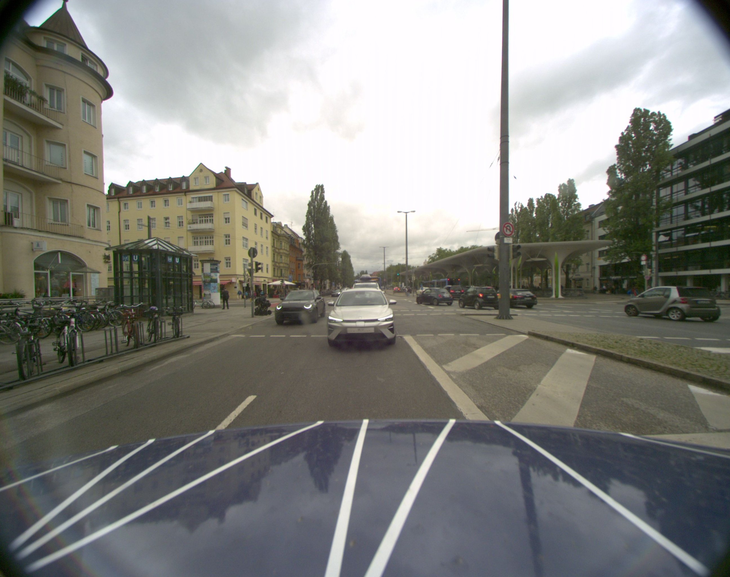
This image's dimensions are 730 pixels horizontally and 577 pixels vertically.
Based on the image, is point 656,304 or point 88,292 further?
point 88,292

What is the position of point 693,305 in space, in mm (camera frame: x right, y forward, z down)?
(13463, 10555, 567)

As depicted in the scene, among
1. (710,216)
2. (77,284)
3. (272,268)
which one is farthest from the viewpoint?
(272,268)

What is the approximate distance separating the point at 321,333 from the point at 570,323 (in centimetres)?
1038

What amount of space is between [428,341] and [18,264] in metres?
23.1

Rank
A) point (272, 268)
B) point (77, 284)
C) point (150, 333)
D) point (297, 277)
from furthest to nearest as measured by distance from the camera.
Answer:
point (297, 277) → point (272, 268) → point (77, 284) → point (150, 333)

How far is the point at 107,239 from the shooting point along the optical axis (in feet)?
65.6

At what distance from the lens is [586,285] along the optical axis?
2311 inches

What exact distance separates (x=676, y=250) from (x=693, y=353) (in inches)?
1974

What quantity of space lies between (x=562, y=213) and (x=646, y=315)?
185ft

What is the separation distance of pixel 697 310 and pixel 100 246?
34.6 metres

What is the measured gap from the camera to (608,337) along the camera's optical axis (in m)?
7.78

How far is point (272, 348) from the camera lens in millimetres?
7344

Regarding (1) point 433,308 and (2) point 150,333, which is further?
(1) point 433,308

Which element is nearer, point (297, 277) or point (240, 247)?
point (240, 247)

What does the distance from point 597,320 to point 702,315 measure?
315 cm

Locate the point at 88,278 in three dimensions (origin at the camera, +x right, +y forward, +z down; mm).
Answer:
(-19861, 18281, -943)

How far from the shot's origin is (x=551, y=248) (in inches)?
1247

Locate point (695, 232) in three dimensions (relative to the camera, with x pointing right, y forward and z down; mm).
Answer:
(47821, 37207, -8550)

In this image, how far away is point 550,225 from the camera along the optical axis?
64046 millimetres

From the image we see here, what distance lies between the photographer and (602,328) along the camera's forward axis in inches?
375

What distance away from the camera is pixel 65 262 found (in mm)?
17115

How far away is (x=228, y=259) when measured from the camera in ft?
135
